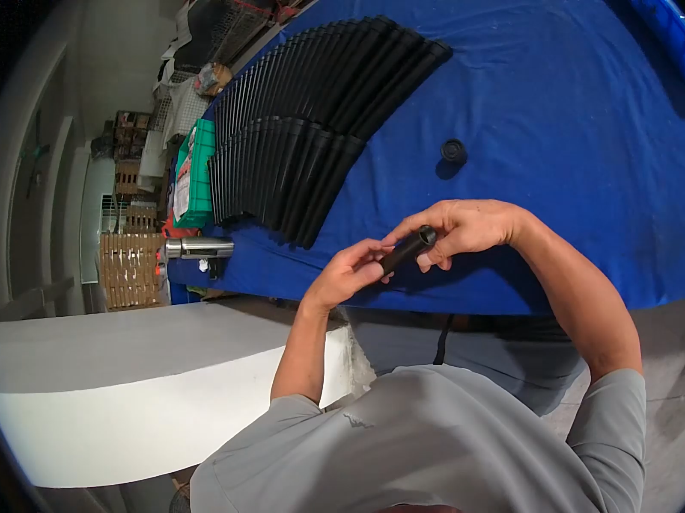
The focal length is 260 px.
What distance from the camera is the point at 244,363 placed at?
0.845m

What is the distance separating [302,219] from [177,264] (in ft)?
4.249

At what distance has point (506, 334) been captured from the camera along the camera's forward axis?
391 millimetres

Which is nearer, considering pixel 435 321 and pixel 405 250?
pixel 405 250

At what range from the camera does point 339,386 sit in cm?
130.0

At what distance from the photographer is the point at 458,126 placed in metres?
0.339

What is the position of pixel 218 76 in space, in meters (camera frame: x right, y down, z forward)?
(-1.566, -2.178, 2.377)

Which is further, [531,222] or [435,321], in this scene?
[435,321]

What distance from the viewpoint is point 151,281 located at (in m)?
3.371

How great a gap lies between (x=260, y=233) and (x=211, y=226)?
0.483m

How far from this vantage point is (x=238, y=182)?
67.5cm

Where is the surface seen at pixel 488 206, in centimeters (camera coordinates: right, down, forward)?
(16.0, -5.6, 25.3)

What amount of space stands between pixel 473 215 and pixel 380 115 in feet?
0.930

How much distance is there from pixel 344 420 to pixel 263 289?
484mm

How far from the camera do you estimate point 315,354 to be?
41.0cm

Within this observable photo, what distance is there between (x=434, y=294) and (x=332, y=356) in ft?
3.459

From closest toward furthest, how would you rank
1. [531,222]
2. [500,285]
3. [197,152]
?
[531,222] < [500,285] < [197,152]

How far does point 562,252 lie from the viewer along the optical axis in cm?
20.7

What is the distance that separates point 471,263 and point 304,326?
0.263 m

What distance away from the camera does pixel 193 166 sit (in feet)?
2.655

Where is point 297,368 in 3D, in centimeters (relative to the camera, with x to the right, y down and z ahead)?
(-7.6, 18.2, 39.6)

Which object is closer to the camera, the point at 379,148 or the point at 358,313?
the point at 379,148

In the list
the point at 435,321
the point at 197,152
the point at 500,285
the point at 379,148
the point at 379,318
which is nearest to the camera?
the point at 500,285
